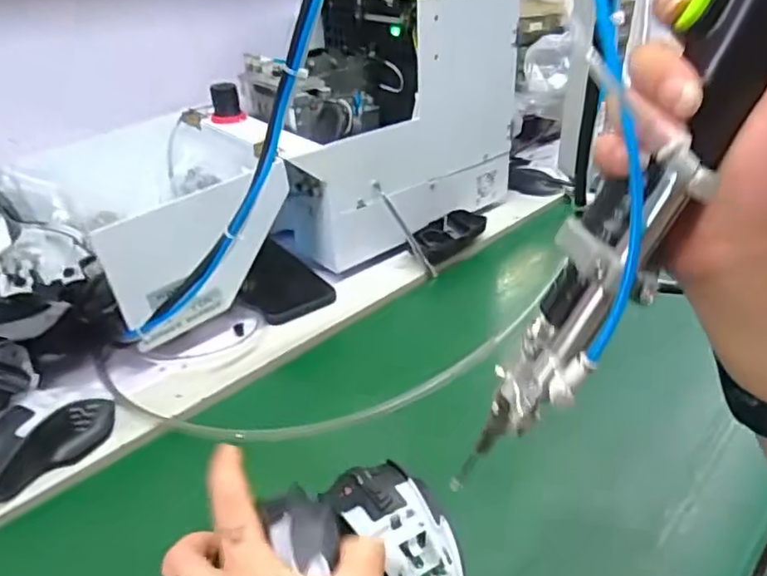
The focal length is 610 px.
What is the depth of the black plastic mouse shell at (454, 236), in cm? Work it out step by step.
Endpoints: (419, 256), (484, 214)
Real span ≈ 9.4 cm
Span in the image = √((484 − 419)² + (256 − 214)²) = 77 px
Depth = focal length × real span / span in the image = 610 × 9.4 / 77 = 74.5 cm
